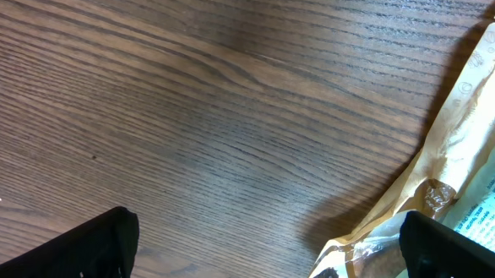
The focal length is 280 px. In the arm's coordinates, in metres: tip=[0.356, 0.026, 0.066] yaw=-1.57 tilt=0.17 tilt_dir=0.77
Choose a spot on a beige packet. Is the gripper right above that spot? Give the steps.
Beige packet: at (491, 96)
Where the gripper would land: (279, 143)
Error right in the picture ≈ 0.094 m
Error up in the picture ≈ 0.037 m
Picture right, in the arm's axes = (cos(yaw), sin(yaw)) = (cos(-1.57), sin(-1.57)) = (0.001, -1.000)
Picture up, in the arm's axes = (-sin(yaw), cos(yaw)) = (1.000, 0.001)
Move = error right * picture right + error up * picture up = 0.094 * (0.001, -1.000) + 0.037 * (1.000, 0.001) = (0.037, -0.094) m
New position = tip + move = (0.356, 0.026) + (0.037, -0.094) = (0.393, -0.068) m
Distance to move = sqrt(0.037^2 + (-0.094)^2) = 0.101 m
Lined up (within 0.02 m)? 0.101 >= 0.02, so no
